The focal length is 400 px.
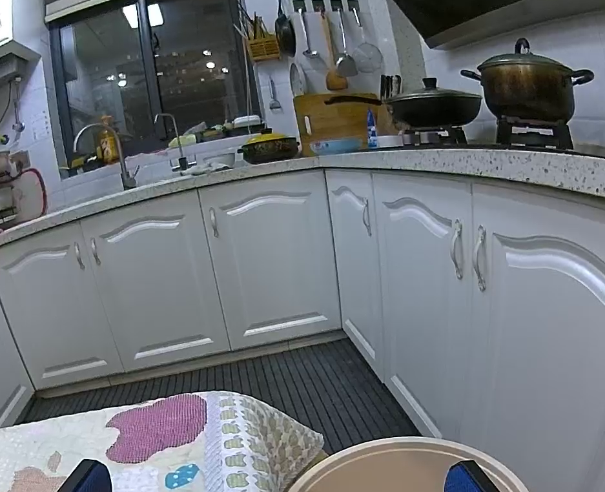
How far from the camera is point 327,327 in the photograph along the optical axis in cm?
159.9

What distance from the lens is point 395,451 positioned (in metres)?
0.402

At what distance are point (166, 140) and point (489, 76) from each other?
162.8 centimetres

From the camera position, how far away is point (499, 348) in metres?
0.589

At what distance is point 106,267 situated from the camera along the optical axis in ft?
4.513

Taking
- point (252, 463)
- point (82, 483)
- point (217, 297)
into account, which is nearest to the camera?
point (82, 483)

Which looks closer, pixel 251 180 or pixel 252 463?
pixel 252 463

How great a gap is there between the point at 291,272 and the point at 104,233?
72.4 cm

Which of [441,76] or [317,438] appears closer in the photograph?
[317,438]

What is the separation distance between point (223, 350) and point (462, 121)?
122.6cm

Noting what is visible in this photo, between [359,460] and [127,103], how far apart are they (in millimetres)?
2065

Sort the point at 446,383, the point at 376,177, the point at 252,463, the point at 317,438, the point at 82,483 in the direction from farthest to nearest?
1. the point at 376,177
2. the point at 446,383
3. the point at 317,438
4. the point at 252,463
5. the point at 82,483

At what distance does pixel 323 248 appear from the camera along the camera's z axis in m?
1.542

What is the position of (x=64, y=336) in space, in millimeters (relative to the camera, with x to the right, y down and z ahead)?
(-960, 317, 1380)

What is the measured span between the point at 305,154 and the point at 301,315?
666 mm

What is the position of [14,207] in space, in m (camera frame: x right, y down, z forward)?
(-1.450, -0.300, 1.673)

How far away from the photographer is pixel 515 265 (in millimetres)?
532

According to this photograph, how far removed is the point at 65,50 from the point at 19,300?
1434mm

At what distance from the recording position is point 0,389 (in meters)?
1.124

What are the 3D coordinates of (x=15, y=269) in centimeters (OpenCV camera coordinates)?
(-111.7, 2.1, 128.4)

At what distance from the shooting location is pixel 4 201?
1.597 m

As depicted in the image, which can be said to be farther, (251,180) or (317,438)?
(251,180)

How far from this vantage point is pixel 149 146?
6.366 feet
